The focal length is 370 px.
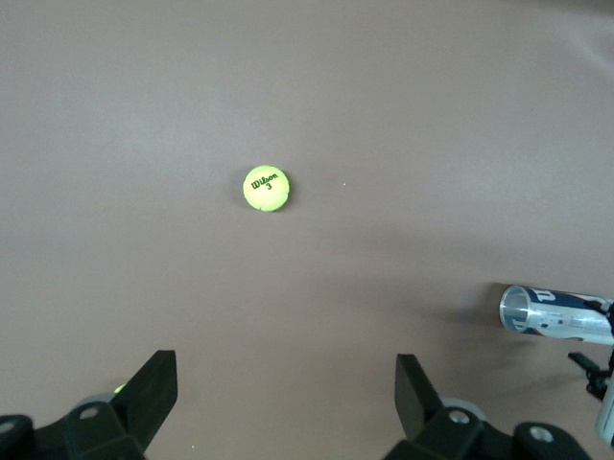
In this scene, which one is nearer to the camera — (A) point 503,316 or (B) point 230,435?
(A) point 503,316

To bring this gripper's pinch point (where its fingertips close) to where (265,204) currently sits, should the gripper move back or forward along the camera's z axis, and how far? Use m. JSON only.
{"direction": "forward", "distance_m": 0.388}

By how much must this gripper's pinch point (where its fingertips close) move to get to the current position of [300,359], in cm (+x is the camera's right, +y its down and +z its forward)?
(-0.6, 15.4, 47.5)

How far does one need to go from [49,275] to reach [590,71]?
0.939 m

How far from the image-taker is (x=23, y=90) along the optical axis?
575 millimetres

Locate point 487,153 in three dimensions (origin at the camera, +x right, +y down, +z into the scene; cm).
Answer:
(28.9, -13.1, 60.1)

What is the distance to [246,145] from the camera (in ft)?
1.942

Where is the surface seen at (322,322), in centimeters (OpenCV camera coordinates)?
(2.2, 15.0, 63.2)

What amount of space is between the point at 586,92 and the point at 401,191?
1.098ft

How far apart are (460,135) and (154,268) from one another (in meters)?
0.545

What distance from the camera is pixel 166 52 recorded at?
0.572 metres

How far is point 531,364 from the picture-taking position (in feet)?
2.131

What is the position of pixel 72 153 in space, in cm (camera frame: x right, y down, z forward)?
(-37.9, -12.8, 58.8)

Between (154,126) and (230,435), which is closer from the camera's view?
(154,126)

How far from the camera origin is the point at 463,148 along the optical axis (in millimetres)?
599

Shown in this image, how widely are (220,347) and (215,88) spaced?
425 millimetres

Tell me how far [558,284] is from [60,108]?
868 millimetres

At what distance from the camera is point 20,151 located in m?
0.586

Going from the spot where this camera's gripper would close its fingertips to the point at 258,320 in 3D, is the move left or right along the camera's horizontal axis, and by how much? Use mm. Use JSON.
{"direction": "left", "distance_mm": 77}

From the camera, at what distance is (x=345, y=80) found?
58.2cm

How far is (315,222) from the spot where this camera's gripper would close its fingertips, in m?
0.453

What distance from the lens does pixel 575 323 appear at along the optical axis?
0.567 metres

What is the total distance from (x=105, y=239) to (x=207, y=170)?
0.205 meters

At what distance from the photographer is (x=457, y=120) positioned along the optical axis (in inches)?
23.36
